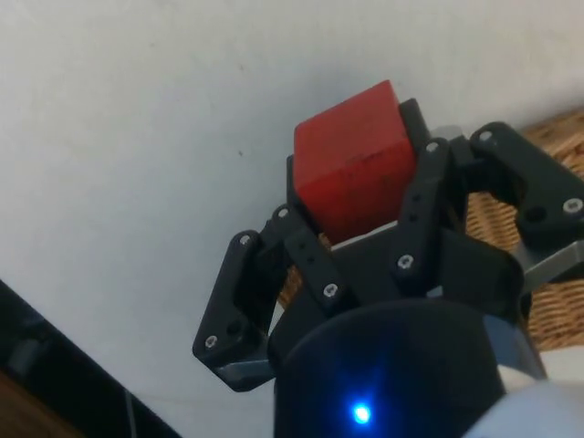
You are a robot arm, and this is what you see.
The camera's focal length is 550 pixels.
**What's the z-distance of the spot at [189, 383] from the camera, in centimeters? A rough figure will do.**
Roughly 63 centimetres.

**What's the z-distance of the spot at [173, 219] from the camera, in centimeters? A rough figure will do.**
Roughly 46 centimetres.

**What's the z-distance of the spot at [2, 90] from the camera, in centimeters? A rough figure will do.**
Roughly 40 centimetres.

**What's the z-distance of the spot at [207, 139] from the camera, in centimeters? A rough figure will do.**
Roughly 41 centimetres.

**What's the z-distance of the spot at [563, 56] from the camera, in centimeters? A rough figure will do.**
Roughly 34 centimetres.

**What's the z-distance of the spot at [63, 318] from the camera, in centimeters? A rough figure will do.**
Roughly 57 centimetres.

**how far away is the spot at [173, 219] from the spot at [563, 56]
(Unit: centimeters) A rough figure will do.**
Roughly 31 centimetres.

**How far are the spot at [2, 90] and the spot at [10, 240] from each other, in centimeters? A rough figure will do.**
Roughly 16 centimetres.

